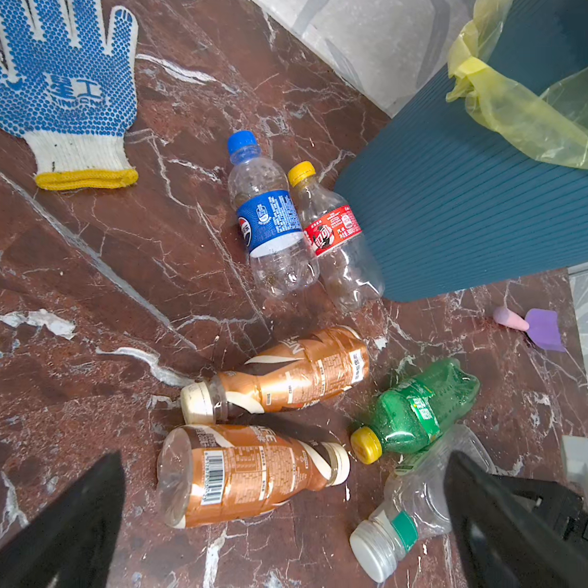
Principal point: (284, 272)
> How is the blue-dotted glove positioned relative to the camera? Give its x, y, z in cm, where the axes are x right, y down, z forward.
(-19.3, -14.4, 30.0)
